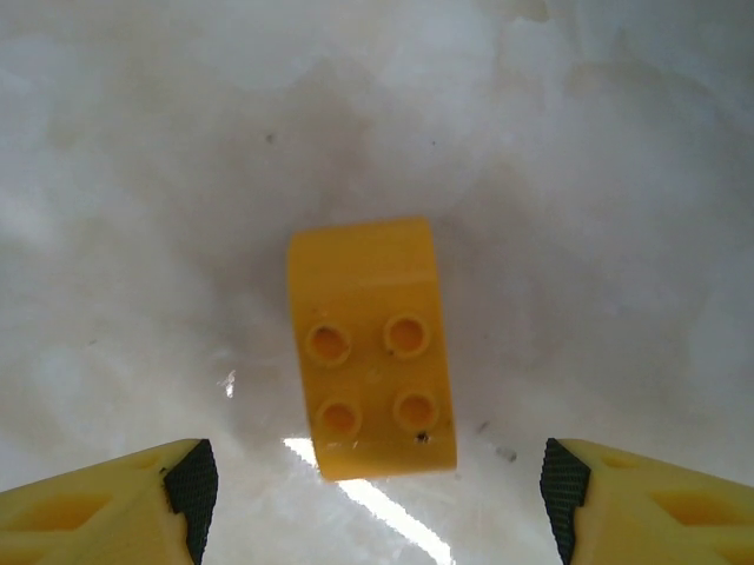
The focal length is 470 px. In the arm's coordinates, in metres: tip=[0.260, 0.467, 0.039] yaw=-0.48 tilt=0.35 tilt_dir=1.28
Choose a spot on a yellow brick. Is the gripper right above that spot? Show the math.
Yellow brick: at (371, 347)
Going straight down, the gripper lands at: (382, 447)
Error right in the image ~ -0.001 m
Error up in the image ~ 0.022 m
Image right, in the arm's axes = (cos(yaw), sin(yaw)) = (cos(-0.48), sin(-0.48)) = (0.887, -0.462)
Image up, in the arm's axes = (-sin(yaw), cos(yaw)) = (0.462, 0.887)
Move = error right * image right + error up * image up = -0.001 * (0.887, -0.462) + 0.022 * (0.462, 0.887) = (0.009, 0.020) m
Target = tip + move = (0.260, 0.467) + (0.009, 0.020) = (0.269, 0.487) m
Length of the move = sqrt(0.009**2 + 0.020**2) = 0.022 m
Lined up (within 0.02 m)? 0.022 >= 0.02, so no
